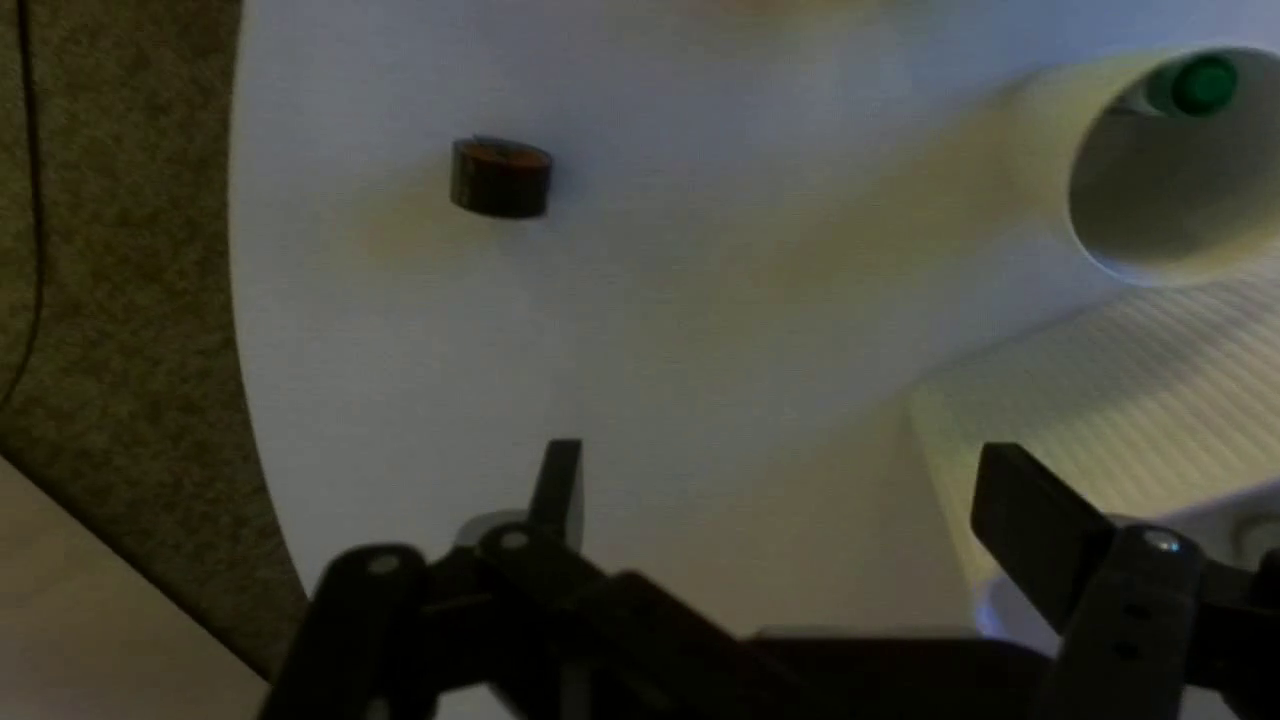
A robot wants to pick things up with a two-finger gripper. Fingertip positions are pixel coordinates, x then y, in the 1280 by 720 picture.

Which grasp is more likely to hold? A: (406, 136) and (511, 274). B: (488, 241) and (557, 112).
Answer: B

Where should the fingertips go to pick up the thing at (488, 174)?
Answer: [[504, 222], [511, 124]]

